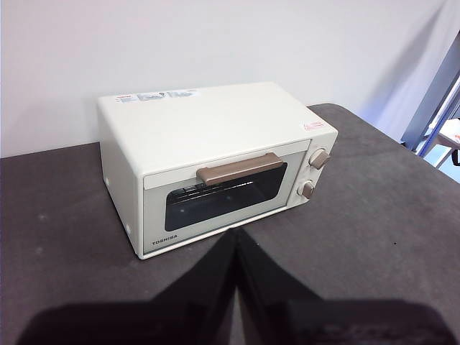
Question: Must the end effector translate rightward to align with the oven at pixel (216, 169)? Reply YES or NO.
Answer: NO

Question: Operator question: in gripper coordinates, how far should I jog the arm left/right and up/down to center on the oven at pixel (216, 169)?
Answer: Left 3 cm, then down 8 cm

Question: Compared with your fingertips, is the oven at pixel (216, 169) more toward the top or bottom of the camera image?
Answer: Top

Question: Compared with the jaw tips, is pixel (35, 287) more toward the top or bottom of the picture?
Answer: Bottom

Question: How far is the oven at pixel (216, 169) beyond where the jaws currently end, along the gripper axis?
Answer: Roughly 33 cm

